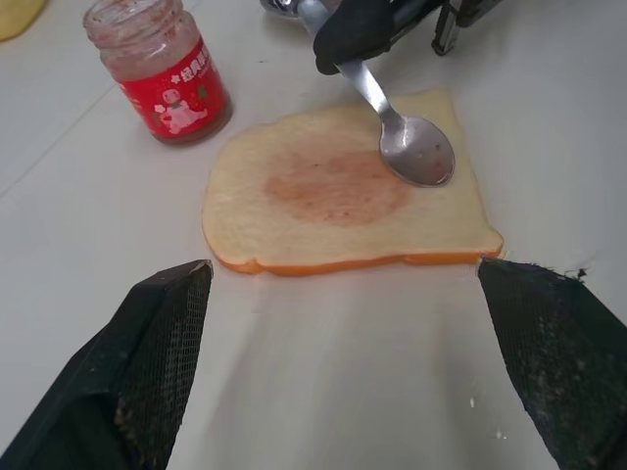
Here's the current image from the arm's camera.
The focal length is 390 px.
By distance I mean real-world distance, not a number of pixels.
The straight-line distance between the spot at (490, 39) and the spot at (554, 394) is 24.2 centimetres.
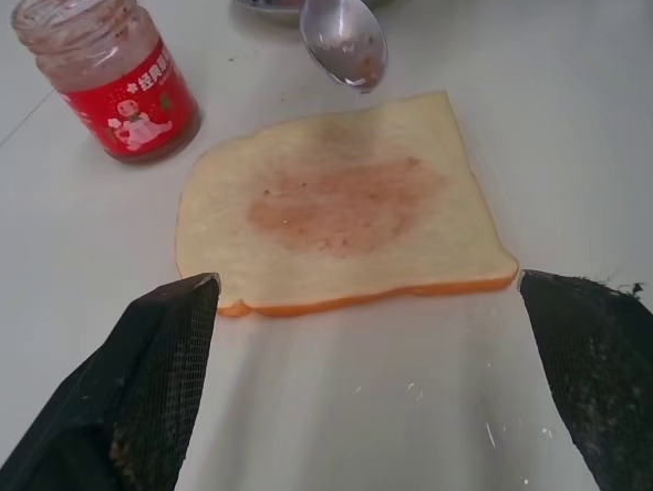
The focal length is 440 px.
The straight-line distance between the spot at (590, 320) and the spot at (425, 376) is 8.4 centimetres.
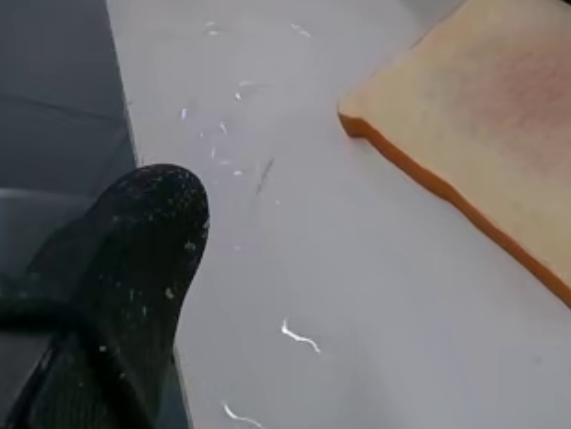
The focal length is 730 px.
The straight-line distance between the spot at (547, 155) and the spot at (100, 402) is 19.4 centimetres.
